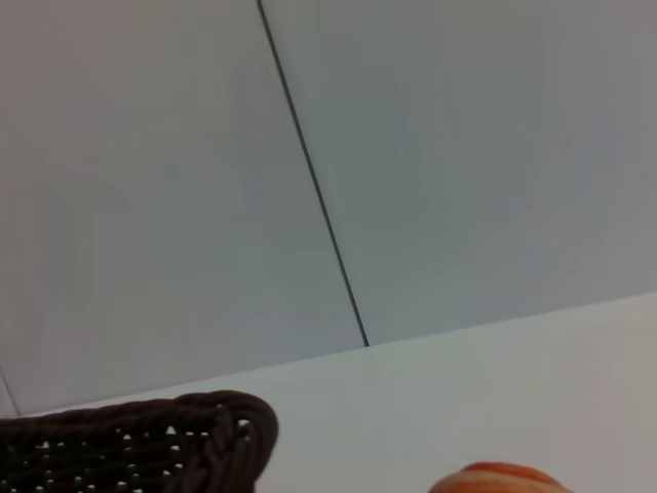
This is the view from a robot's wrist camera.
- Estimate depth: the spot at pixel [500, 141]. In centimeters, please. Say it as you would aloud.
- forty-five centimetres
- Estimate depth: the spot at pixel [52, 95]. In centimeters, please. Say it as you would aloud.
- forty-eight centimetres
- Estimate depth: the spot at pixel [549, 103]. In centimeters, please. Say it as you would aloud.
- forty-four centimetres
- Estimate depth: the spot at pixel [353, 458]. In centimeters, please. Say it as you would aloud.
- forty centimetres
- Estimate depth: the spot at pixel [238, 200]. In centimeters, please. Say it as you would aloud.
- fifty centimetres
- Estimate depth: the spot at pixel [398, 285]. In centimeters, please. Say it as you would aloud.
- fifty-one centimetres
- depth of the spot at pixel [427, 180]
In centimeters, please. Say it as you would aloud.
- forty-seven centimetres
